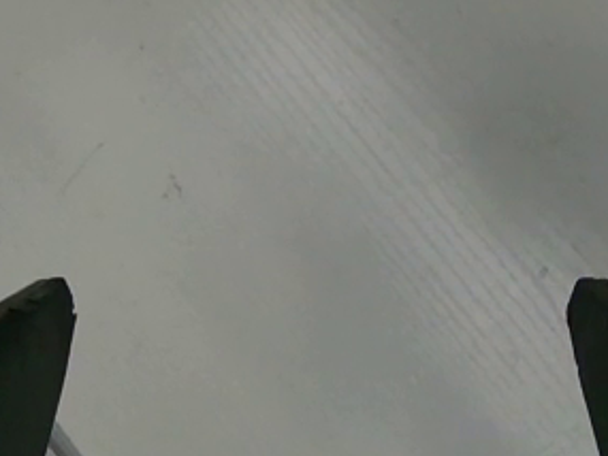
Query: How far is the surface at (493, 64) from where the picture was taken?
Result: about 0.26 m
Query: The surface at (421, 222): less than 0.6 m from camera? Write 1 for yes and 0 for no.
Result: 1
